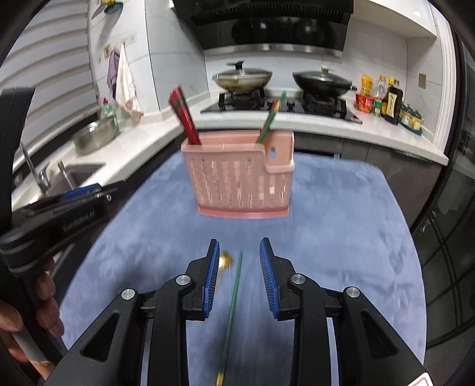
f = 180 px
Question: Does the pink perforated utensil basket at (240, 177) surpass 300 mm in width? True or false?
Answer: false

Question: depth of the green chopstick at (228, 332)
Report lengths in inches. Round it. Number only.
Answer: 8

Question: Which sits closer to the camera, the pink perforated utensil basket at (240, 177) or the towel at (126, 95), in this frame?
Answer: pink perforated utensil basket

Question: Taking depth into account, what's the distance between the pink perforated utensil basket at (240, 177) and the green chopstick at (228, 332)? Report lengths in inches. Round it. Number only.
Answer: 9

